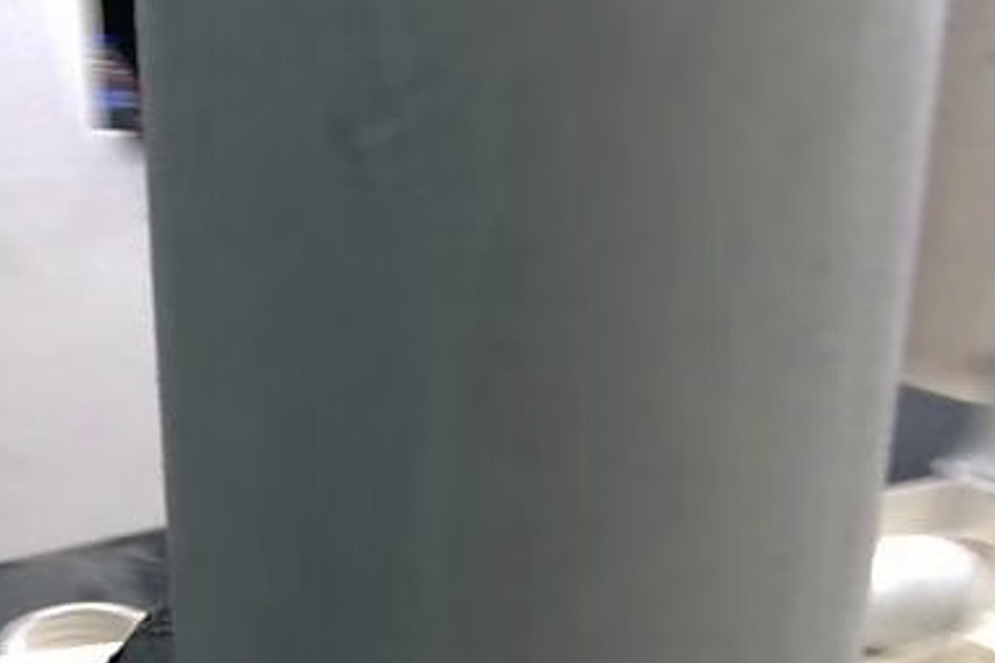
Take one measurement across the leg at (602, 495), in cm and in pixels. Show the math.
Real size: about 4.1 cm
Endpoints: (168, 495), (878, 495)
Size in the image = 878 - 168 = 710 px
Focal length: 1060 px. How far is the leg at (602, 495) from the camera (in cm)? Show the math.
Distance = focal length * real size / size in the image = 1060 * 4.1 / 710 = 6.1 cm
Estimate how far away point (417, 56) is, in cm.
5.7
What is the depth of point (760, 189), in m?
0.06
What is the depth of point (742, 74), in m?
0.06
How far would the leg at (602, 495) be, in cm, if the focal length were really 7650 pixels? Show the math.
Distance = focal length * real size / size in the image = 7650 * 4.1 / 710 = 44.2 cm
